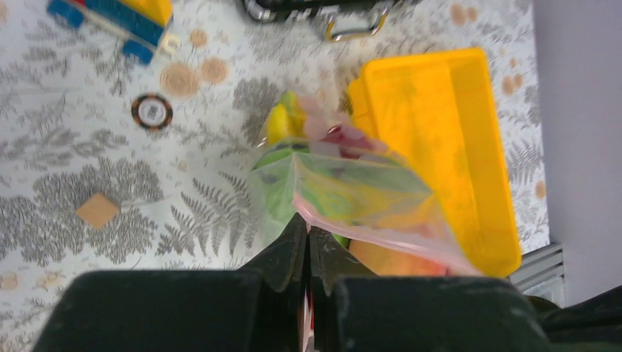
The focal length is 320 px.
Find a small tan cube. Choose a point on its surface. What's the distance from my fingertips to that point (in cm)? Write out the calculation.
Where the fingertips would meet: pixel (307, 219), depth ≈ 14.9 cm
Small tan cube: pixel (97, 210), depth ≈ 29.0 cm
Forward = object depth − fingertip depth = 29.0 − 14.9 = 14.1 cm
Right of the fingertips ≈ -19.7 cm
Down from the fingertips ≈ 1.1 cm
Distance = √(forward² + right² + down²) = √(14.1² + (-19.7)² + 1.1²) = 24.3 cm
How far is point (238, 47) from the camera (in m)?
0.38
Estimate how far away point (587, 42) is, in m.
0.63
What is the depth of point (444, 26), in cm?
54.6
